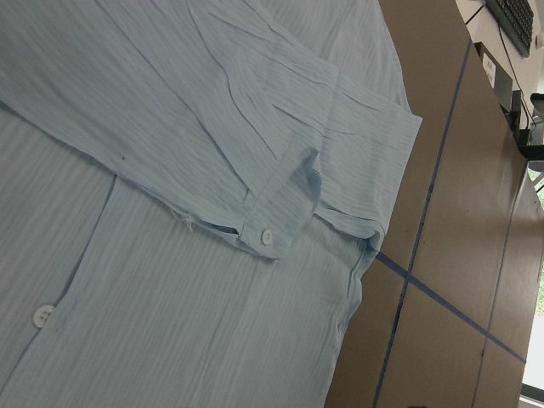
Q: What's the camera depth reading for the spot at pixel (447,139)? Report lengths in mm.
A: 593 mm.
Q: Is the spot at pixel (219,195) out past 500 mm from the camera? True or false?
A: False.
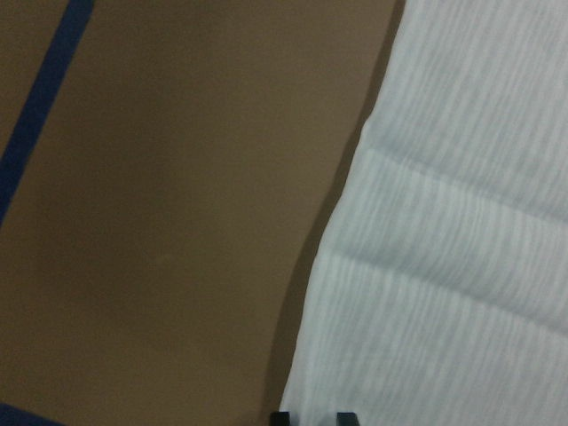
Q: What's the camera depth reading for the spot at pixel (119,409)? Report lengths in mm.
A: 158 mm.
Q: Is the spot at pixel (508,211) out past 100 mm from the camera? True or false?
A: True.
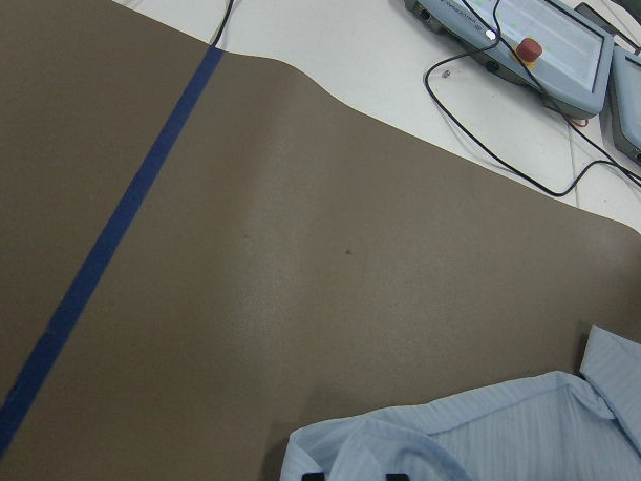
Q: What's the camera depth reading for the spot at pixel (192,307)? Report lengths in mm.
A: 235 mm.
Q: Is the spot at pixel (23,289) out past 100 mm from the camera? True or false?
A: True.
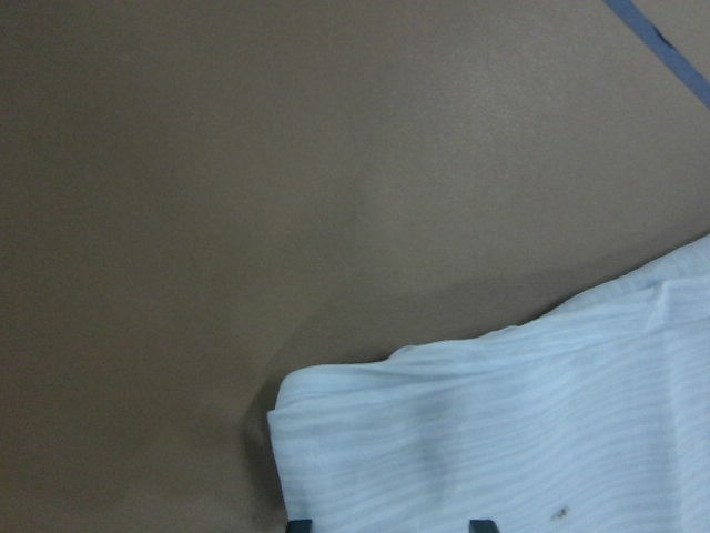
Q: What's the camera depth reading for the spot at pixel (210,491)? Report lengths in mm.
A: 155 mm.
Q: Is the spot at pixel (310,148) out past 270 mm from the camera? True or false?
A: False.
